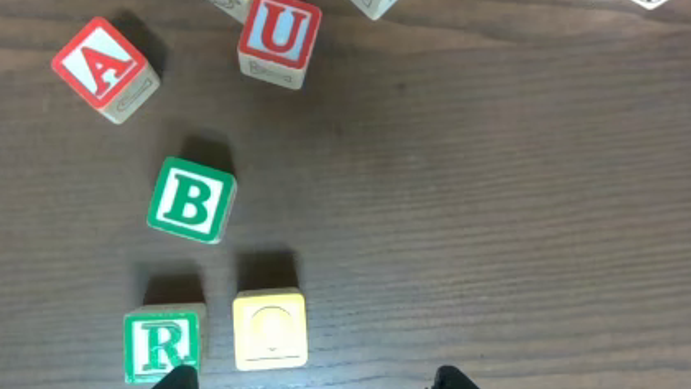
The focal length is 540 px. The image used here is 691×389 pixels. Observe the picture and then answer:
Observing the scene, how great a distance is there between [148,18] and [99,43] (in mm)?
41

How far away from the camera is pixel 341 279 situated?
25.4 centimetres

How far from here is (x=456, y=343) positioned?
0.260m

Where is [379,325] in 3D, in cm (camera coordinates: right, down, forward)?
(1.6, 6.2, 25.5)

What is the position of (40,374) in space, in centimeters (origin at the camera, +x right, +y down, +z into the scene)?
(-13.9, 8.2, 23.0)

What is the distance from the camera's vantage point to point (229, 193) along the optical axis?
0.724ft

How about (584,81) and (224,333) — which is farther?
(584,81)

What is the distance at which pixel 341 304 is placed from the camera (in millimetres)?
253

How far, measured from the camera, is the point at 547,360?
0.265 meters

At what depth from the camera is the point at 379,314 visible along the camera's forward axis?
0.255m

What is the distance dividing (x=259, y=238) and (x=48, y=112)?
114 millimetres

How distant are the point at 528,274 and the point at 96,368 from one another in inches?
8.27

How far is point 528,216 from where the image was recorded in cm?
27.1

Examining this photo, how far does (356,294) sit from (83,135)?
14.8 cm

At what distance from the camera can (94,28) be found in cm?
21.7

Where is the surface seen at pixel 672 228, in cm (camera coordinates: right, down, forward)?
(16.5, 1.7, 28.1)

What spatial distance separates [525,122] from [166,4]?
18.5 cm

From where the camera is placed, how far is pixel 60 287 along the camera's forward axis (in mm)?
235

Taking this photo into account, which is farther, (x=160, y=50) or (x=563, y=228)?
(x=563, y=228)

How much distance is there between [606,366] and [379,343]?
115 millimetres

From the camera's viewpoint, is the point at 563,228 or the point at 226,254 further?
the point at 563,228
